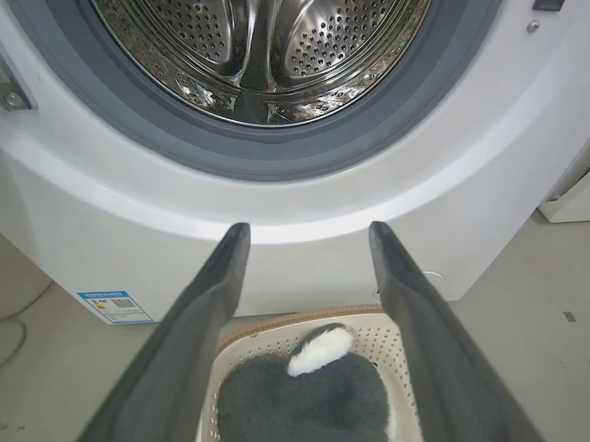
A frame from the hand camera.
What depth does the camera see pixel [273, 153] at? It's roughly 31.6 cm from the lens.
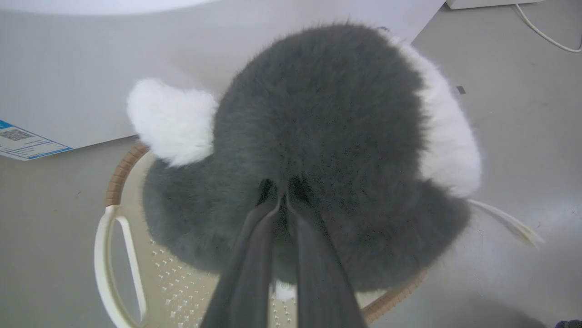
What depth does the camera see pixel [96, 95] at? It's roughly 25.5 cm from the lens.
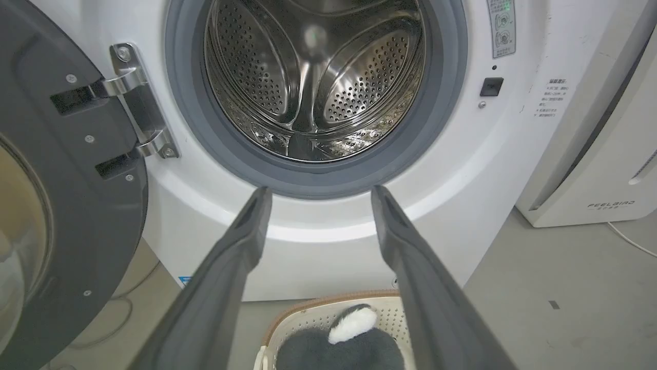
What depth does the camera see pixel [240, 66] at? It's roughly 64.9 cm from the lens.
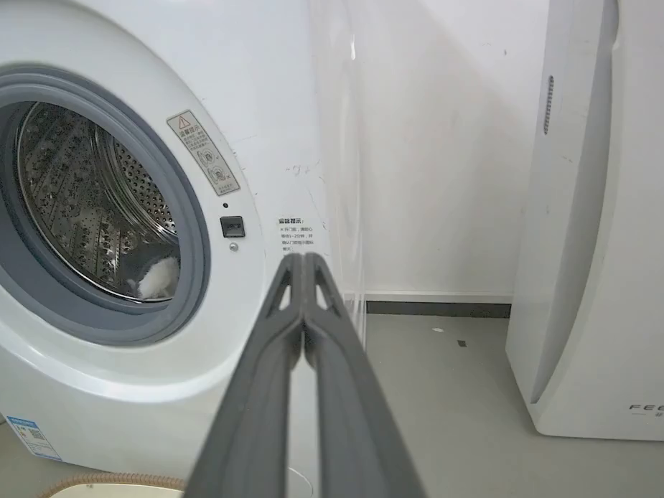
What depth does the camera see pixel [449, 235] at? It's roughly 85.7 cm from the lens.
